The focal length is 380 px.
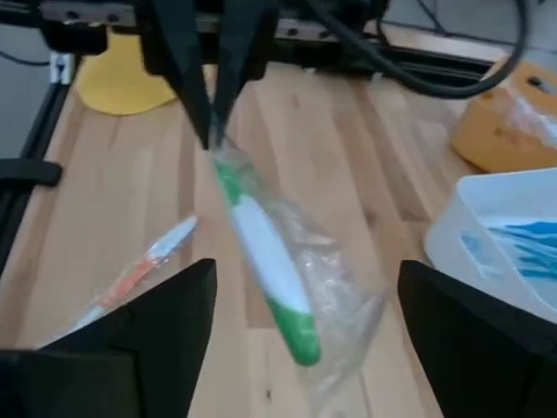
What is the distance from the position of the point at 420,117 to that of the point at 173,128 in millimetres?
357

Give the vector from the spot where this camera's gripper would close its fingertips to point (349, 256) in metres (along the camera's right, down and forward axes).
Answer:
(0.060, 0.027, 0.259)

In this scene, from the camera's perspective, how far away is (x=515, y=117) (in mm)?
441

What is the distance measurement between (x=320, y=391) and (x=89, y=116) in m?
0.360

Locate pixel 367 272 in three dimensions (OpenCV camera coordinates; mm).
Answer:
(85, 60, 361)

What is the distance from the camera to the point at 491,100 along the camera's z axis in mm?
471

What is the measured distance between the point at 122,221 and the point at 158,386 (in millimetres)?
293

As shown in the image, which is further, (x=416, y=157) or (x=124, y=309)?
(x=416, y=157)

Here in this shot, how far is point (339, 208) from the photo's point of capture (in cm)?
40.5

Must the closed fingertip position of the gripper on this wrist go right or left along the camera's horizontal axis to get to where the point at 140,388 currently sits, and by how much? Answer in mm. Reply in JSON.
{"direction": "left", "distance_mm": 31}

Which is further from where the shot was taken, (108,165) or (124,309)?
(108,165)

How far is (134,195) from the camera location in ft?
1.167

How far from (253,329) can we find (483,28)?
4239mm

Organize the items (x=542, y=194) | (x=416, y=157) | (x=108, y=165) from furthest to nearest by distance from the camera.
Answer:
(x=416, y=157), (x=542, y=194), (x=108, y=165)

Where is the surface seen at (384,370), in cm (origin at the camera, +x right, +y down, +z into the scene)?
(8.5, 13.0, 30.3)

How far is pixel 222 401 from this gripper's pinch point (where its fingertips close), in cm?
19.8

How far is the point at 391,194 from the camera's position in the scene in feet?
1.439

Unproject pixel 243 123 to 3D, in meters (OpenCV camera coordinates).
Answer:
(-0.043, -0.103, 0.458)

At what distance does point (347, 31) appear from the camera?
0.224 metres

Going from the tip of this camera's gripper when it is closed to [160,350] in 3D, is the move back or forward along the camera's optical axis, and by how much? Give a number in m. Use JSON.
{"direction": "back", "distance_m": 0.041}

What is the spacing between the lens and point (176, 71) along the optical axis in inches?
7.59

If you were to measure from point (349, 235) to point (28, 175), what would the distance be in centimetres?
30.6

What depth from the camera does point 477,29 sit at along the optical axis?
352.4 centimetres

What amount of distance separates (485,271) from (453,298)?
0.921 ft

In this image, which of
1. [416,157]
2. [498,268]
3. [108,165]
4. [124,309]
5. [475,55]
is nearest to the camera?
[124,309]

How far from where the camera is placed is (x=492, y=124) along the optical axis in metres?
0.461

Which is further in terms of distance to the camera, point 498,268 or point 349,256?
point 349,256
